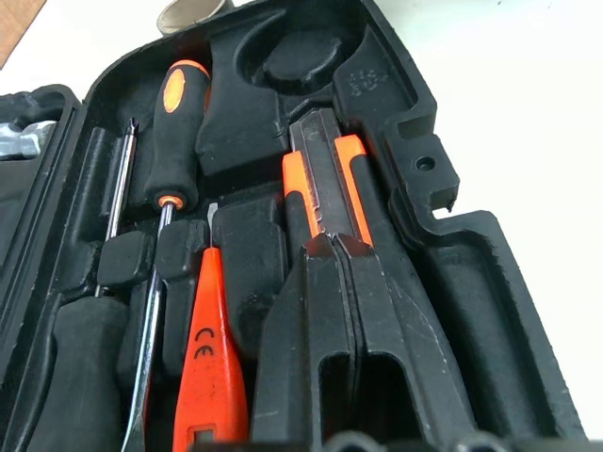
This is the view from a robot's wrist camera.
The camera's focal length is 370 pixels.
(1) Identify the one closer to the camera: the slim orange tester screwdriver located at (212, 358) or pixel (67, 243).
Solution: The slim orange tester screwdriver located at (212, 358)
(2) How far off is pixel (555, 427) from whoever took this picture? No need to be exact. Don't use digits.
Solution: Seven centimetres
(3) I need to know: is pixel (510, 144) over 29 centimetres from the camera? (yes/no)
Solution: No
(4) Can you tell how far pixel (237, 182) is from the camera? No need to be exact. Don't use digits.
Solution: Fifteen centimetres
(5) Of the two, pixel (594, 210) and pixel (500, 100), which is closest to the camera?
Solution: Pixel (594, 210)
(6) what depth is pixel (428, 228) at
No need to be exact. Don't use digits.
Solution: Ten centimetres
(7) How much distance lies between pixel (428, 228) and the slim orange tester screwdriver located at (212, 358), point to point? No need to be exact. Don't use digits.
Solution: Seven centimetres
